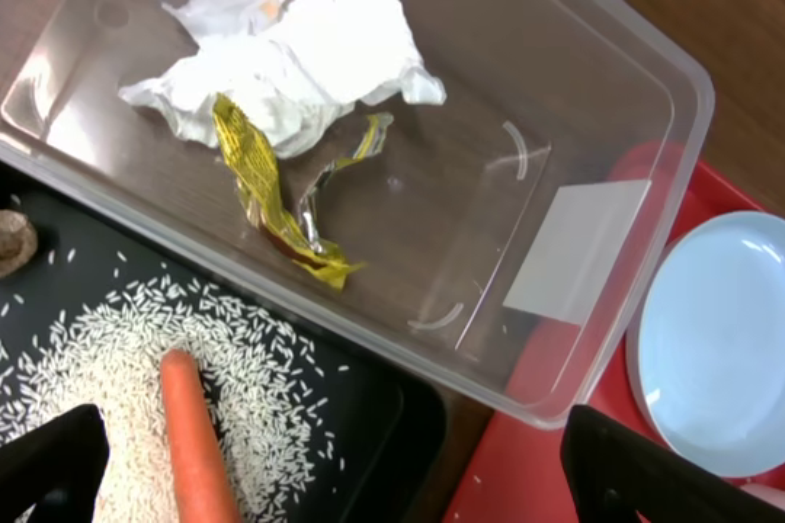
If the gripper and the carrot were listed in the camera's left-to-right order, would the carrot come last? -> No
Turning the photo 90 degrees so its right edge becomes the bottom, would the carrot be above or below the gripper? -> Above
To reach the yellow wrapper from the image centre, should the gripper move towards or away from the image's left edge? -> Towards
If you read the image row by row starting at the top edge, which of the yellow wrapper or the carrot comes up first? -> The yellow wrapper
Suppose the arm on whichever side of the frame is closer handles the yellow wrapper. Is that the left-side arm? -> Yes
